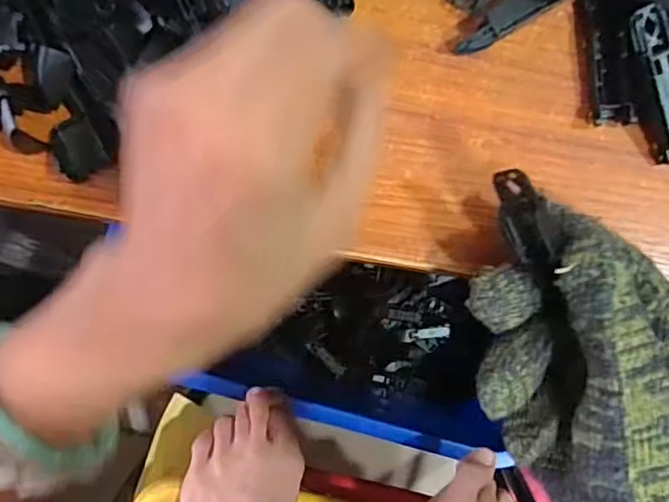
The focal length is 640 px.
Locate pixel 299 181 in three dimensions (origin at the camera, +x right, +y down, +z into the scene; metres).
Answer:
(-0.009, -0.020, 0.190)

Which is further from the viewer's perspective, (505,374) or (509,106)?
(509,106)

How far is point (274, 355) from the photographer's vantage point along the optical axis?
27.55 inches

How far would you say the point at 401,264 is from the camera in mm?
269

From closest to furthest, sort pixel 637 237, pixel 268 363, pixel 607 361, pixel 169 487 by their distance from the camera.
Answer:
pixel 607 361, pixel 637 237, pixel 169 487, pixel 268 363

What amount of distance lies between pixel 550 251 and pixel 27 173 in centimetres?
20.5

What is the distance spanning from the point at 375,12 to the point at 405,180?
0.235ft

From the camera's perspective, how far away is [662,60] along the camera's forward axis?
9.70 inches

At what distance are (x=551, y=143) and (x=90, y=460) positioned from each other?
0.22 meters

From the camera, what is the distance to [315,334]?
704 mm

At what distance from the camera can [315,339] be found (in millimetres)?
703

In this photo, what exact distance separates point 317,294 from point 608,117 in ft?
1.55

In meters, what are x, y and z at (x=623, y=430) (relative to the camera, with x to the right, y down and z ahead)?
(0.101, 0.062, 0.206)

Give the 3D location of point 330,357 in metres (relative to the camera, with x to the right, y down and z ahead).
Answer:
(-0.001, 0.117, 0.696)

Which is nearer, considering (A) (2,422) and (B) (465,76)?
(A) (2,422)

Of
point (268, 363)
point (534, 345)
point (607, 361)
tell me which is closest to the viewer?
point (607, 361)

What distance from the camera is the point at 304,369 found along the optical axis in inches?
27.55

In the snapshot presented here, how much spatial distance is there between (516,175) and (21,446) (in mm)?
190

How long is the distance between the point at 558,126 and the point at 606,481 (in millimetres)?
149

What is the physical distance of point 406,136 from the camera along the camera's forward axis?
0.888 feet

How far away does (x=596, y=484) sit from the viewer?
0.21m

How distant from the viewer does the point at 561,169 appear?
0.885 ft
